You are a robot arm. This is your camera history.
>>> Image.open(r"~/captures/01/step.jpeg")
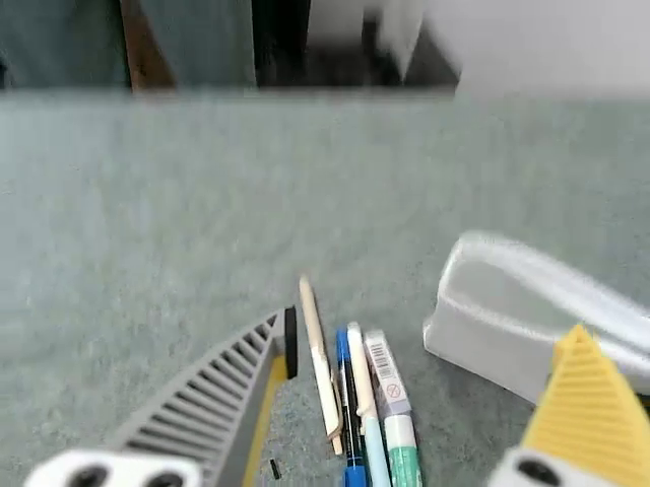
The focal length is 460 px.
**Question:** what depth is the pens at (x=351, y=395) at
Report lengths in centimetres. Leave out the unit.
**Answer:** 33.9

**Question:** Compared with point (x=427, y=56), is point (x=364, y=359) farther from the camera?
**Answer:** No

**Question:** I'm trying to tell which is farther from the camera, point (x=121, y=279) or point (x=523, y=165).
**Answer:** point (x=523, y=165)

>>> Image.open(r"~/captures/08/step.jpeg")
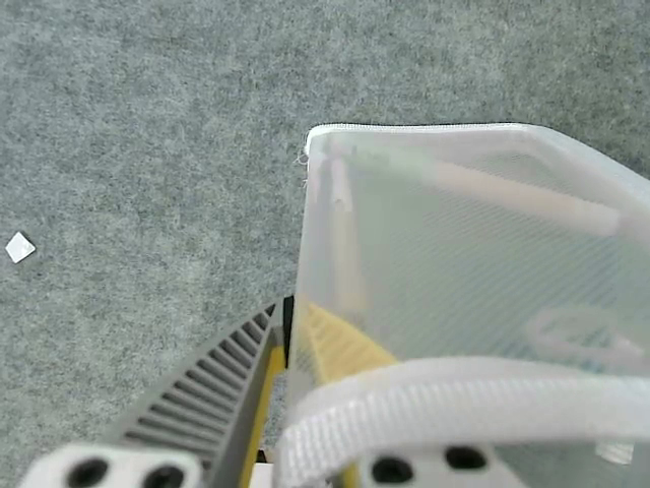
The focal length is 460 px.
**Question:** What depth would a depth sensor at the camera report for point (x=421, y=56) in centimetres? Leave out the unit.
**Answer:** 25.3

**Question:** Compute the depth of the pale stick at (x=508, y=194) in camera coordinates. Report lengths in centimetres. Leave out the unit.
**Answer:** 19.8

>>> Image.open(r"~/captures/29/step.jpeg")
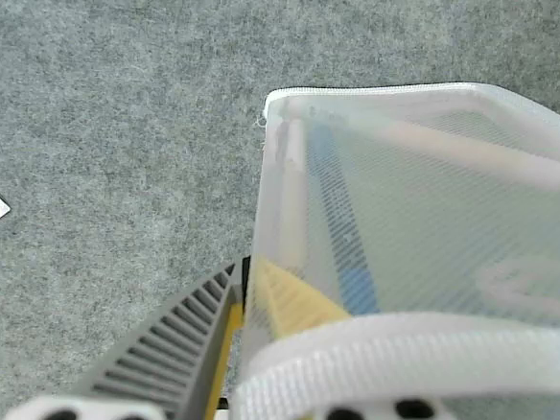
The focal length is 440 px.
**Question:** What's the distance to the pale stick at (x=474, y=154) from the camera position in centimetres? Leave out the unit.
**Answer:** 20.2

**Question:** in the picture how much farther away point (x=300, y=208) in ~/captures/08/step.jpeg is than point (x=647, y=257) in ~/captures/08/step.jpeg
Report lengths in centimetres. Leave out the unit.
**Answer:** 7.3

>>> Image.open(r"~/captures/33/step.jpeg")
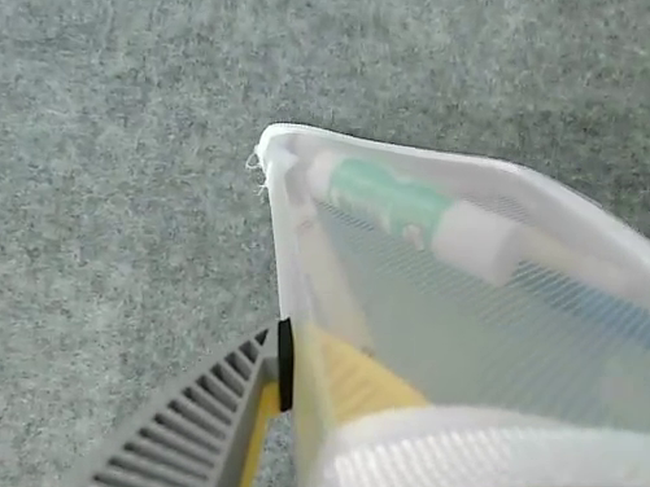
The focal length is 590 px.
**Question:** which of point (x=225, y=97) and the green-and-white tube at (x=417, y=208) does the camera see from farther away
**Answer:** point (x=225, y=97)

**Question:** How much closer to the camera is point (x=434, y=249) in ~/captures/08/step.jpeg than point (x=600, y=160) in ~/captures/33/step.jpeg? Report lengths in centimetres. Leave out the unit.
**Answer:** 9.9

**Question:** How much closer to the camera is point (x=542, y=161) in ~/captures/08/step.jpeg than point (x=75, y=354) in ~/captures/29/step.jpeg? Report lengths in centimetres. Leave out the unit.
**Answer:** 5.6

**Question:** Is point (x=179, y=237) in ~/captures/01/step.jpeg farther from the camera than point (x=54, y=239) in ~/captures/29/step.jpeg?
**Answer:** Yes

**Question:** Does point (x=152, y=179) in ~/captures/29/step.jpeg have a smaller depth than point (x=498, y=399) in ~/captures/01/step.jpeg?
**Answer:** Yes

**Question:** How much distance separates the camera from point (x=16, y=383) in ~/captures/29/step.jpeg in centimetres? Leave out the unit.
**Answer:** 26.4

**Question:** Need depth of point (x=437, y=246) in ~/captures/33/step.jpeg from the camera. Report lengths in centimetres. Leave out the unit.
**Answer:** 18.6

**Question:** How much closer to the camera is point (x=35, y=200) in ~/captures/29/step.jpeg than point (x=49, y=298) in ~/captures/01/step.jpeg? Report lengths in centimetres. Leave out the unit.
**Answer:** 10.9

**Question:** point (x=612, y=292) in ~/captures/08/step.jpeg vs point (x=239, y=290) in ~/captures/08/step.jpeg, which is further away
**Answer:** point (x=239, y=290) in ~/captures/08/step.jpeg

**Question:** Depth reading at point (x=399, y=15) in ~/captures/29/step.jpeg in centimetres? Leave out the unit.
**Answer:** 25.0

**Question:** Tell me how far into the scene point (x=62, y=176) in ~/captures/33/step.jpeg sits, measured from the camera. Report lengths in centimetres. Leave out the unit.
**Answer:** 26.2

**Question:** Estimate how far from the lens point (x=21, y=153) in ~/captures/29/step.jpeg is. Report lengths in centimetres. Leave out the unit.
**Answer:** 24.7

